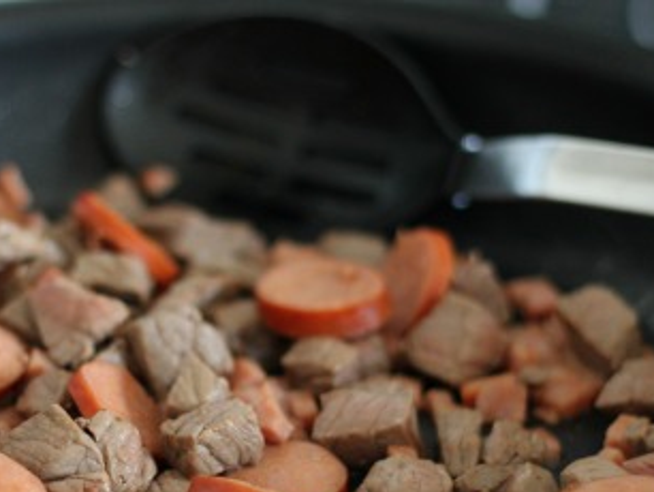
**Question:** What's the range from the camera to the spot at pixel x=122, y=377 in mm?
**Answer:** 439 mm

**Question:** What's the range from the camera to the black spatula head at x=281, y=125 in mm?
**Answer:** 514 mm

**Question:** What's the range from the camera to the spot at pixel x=180, y=43 in mm?
**Answer:** 517 mm

**Question:** What's the range from the camera to the spot at pixel x=411, y=152 in mm?
**Answer:** 507 mm

**Question:** What's the range from the camera to the spot at pixel x=430, y=144 in mm?
**Answer:** 505 mm

**Question:** Using depth, how far is the black spatula head at x=281, y=125 from the spot at pixel x=122, y=377 in mm?
**Answer:** 107 mm

**Question:** Work out how far the spot at pixel x=411, y=152 is from the spot at pixel x=180, y=43. Answer in mm.
**Answer:** 67 mm

